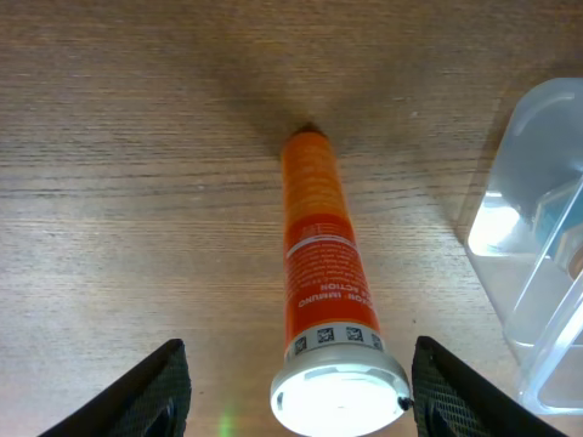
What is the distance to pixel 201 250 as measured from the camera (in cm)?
24.5

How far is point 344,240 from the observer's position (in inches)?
5.10

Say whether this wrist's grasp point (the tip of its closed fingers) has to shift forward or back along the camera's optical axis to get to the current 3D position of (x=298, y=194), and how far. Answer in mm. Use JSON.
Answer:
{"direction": "forward", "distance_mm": 61}

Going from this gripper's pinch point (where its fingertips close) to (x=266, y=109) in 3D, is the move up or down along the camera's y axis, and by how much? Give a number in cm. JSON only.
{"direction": "up", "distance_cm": 8.8}

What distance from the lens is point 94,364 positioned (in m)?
0.307

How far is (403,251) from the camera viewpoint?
9.74 inches

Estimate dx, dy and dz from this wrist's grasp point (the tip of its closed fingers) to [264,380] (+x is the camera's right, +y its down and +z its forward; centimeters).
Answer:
(-2.4, 9.8, 22.6)

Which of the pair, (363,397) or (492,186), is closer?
(363,397)

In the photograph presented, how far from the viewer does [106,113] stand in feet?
0.649

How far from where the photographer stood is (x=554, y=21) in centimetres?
17.2

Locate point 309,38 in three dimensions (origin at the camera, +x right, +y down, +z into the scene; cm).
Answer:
(0.8, -8.2, 17.8)

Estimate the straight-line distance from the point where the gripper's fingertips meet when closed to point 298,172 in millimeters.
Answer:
92

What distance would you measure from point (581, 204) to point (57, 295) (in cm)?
29.4

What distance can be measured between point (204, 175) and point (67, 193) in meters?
0.078

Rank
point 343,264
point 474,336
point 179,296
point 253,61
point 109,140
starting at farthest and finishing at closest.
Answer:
point 474,336, point 179,296, point 109,140, point 253,61, point 343,264

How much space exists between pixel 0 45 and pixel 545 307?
260 millimetres

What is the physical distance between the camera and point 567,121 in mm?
170

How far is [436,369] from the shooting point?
0.077 m

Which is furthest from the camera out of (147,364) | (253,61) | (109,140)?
(109,140)

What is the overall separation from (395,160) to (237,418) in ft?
0.902

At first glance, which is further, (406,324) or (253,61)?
(406,324)

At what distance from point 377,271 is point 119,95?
0.180 metres

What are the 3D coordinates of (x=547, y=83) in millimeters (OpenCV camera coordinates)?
(125, -66, 188)

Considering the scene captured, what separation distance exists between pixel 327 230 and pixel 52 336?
0.254m

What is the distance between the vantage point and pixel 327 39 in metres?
0.178

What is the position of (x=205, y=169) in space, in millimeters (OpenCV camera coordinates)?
(-46, -27, 215)

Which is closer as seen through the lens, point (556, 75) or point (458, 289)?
point (556, 75)
